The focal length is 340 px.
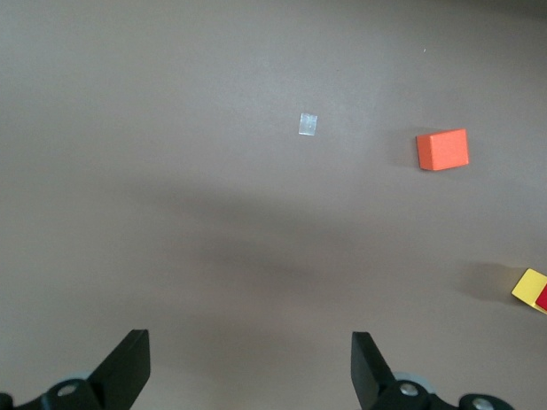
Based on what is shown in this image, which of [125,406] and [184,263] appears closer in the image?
[125,406]

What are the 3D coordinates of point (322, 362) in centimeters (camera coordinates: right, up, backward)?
(8.3, -26.8, -57.7)

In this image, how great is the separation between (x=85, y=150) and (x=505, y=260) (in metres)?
0.68

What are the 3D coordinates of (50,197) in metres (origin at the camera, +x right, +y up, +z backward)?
(-0.349, 0.013, -0.533)

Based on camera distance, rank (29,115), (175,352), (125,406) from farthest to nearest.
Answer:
(175,352) → (29,115) → (125,406)

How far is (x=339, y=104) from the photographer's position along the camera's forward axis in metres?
0.50

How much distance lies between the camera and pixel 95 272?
55.3 centimetres

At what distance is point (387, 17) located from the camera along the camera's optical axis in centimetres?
48.3

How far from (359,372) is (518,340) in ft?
1.95

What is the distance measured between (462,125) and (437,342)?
0.35 m

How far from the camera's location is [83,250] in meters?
0.55

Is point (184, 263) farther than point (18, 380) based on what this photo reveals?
No

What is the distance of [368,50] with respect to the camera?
1.610 ft

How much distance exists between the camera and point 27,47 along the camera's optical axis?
49.5 centimetres

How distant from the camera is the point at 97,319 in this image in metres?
0.57

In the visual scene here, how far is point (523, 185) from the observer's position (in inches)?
20.52

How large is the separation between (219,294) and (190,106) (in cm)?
29.7

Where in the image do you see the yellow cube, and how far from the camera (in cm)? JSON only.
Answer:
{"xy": [528, 285], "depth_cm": 53.2}
